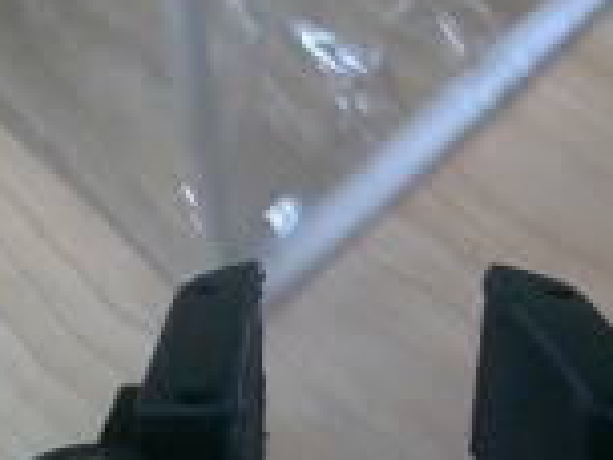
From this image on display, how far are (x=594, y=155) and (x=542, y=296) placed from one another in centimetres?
13.4

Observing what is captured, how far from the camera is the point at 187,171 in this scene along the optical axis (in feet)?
0.69

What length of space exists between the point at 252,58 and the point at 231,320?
0.501 feet

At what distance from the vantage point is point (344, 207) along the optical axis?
207mm

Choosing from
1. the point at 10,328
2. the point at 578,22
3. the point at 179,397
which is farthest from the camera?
the point at 578,22

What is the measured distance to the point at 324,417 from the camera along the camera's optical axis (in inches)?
6.88

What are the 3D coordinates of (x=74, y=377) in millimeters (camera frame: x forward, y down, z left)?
(178, 30, 48)

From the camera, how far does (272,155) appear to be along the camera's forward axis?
0.708ft

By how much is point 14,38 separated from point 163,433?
0.616 ft

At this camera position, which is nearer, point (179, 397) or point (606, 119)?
point (179, 397)

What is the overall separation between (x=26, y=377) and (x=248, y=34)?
0.370 ft

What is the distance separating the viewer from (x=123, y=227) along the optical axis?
20.1cm

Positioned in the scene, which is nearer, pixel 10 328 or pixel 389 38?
pixel 10 328

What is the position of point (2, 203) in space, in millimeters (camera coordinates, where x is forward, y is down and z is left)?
(204, -6, 71)

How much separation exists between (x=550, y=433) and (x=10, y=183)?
0.16 metres

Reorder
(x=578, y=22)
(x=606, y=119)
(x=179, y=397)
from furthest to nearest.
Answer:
(x=578, y=22), (x=606, y=119), (x=179, y=397)

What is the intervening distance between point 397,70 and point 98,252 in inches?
3.65

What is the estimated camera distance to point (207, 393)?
7.9cm

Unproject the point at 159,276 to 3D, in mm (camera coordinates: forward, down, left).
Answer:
(194, 11, 33)

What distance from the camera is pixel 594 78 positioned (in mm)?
236

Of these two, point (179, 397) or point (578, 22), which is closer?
point (179, 397)

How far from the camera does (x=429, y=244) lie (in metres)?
0.20

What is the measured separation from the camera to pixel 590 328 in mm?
89
